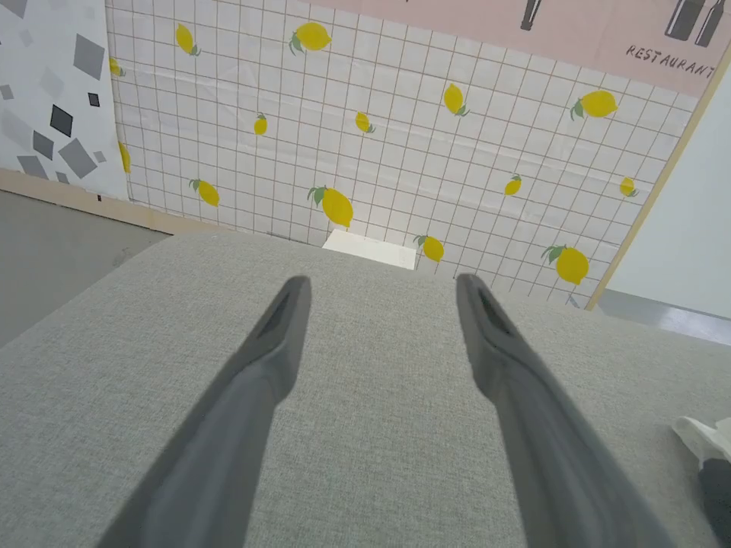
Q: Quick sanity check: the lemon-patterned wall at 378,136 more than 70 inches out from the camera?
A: nope
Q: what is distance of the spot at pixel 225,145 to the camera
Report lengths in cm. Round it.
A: 91 centimetres
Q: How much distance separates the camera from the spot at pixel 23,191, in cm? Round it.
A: 108 centimetres
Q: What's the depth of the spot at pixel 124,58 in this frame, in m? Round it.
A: 0.83 metres
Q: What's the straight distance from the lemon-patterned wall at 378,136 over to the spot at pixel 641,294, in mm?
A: 933 millimetres
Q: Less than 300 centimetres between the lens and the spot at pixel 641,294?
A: yep
